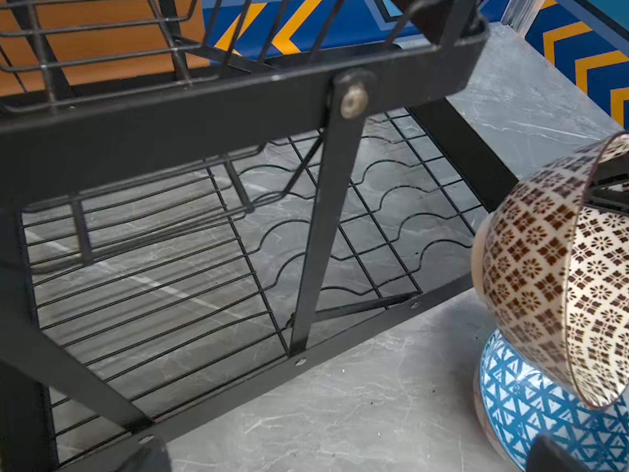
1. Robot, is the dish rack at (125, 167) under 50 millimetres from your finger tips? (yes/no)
no
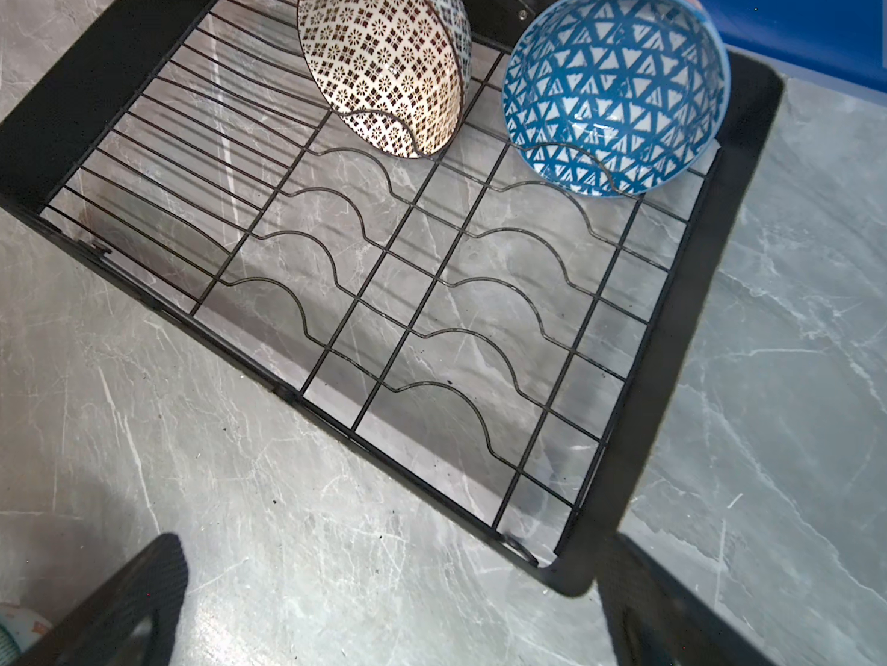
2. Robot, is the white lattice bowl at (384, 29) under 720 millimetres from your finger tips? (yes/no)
yes
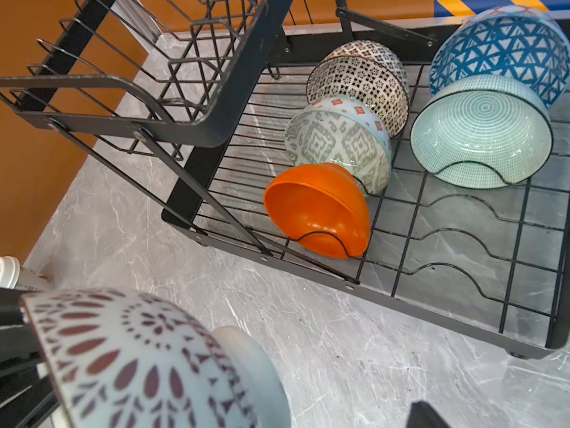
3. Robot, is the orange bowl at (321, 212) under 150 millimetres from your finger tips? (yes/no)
no
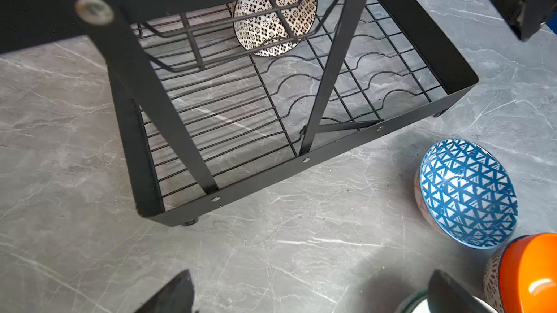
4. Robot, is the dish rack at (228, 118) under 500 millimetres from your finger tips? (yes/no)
yes
